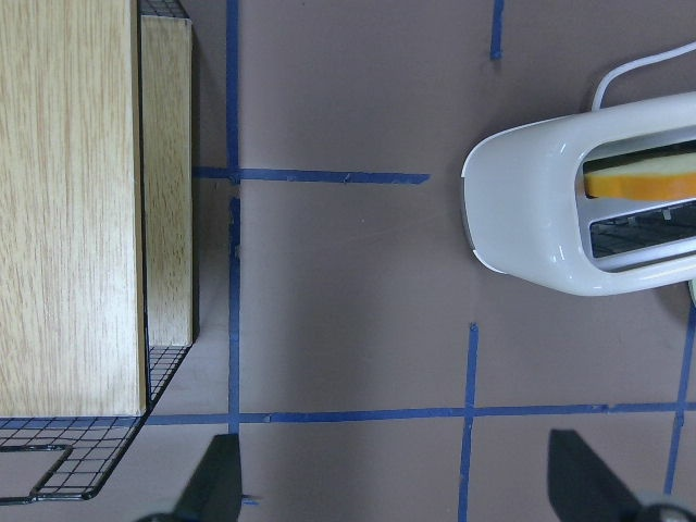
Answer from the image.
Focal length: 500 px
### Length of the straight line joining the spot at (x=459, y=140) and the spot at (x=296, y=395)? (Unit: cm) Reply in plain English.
Going straight from the spot at (x=459, y=140) to the spot at (x=296, y=395) covers 29.5 cm.

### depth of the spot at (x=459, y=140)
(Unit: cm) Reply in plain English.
The spot at (x=459, y=140) appears at a camera distance of 48.2 cm.

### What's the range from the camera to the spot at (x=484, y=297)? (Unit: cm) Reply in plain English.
Measured from the camera, the spot at (x=484, y=297) is 50.9 cm away.

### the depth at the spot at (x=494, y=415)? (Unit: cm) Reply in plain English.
The depth of the spot at (x=494, y=415) is 52.9 cm.

